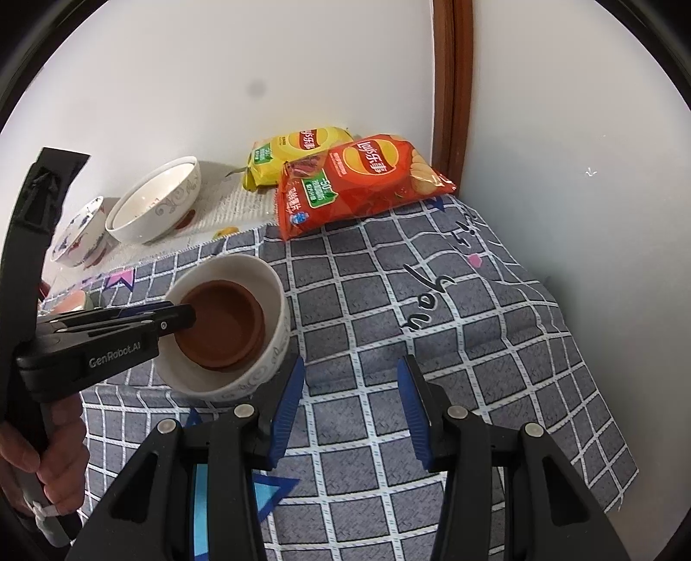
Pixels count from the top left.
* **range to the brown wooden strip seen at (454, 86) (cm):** 34
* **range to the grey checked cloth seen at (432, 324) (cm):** 20
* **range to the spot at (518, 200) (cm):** 33
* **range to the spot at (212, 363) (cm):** 17
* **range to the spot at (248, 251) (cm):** 29
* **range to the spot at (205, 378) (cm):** 18
